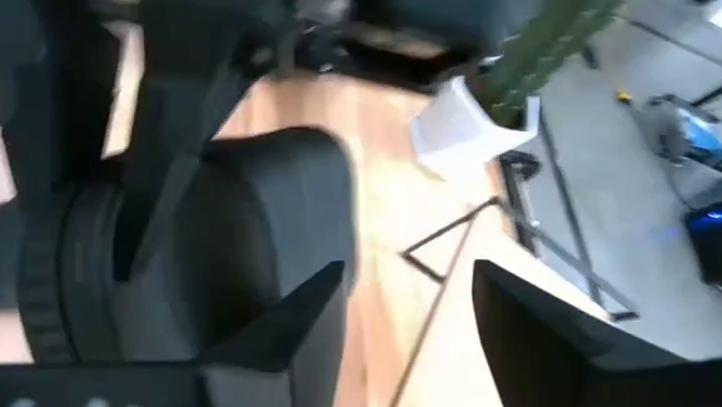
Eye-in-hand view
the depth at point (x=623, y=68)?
About 2.965 m.
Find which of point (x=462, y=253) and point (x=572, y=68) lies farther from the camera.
Point (x=572, y=68).
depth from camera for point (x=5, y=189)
About 0.379 m.
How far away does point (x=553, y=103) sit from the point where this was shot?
About 2.407 m.
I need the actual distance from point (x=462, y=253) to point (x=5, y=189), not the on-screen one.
About 0.426 m.
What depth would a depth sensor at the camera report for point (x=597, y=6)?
About 0.384 m.
